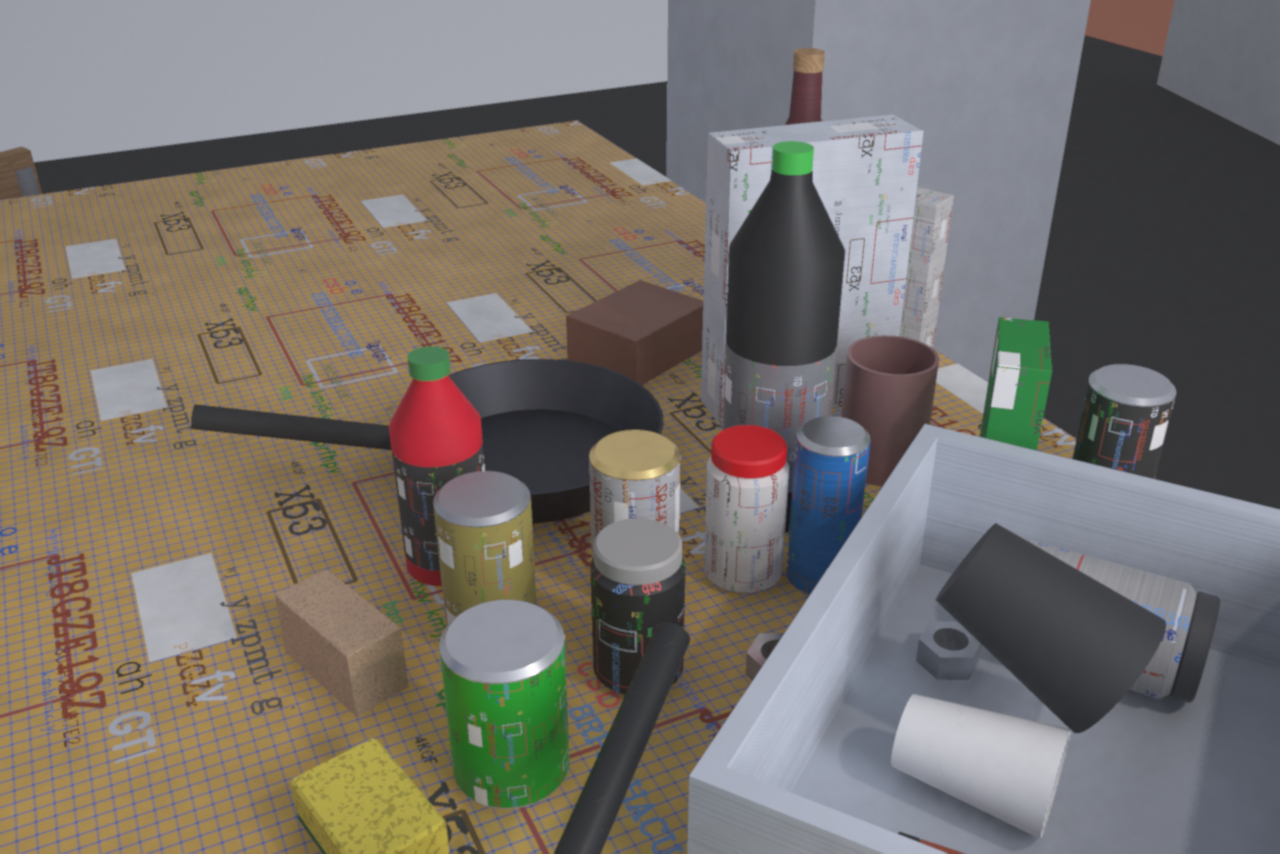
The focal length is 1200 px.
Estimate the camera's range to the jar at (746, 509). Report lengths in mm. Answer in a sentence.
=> From the look of it, the jar at (746, 509) is 878 mm from the camera.
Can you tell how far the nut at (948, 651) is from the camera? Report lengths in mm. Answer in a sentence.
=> The nut at (948, 651) sits 831 mm from the camera.
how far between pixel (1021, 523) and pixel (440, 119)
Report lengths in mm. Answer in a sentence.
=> Pixel (1021, 523) and pixel (440, 119) sit about 4560 mm from each other.
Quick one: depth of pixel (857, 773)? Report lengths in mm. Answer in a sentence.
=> The distance between the lens and pixel (857, 773) is 762 mm.
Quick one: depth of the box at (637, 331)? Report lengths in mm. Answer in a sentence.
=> The depth at the box at (637, 331) is 1201 mm.
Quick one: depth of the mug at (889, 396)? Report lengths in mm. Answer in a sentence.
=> From the viewpoint of this photo, the mug at (889, 396) is 1009 mm away.
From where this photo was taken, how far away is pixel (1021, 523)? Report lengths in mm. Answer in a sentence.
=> From the lens, pixel (1021, 523) is about 891 mm away.
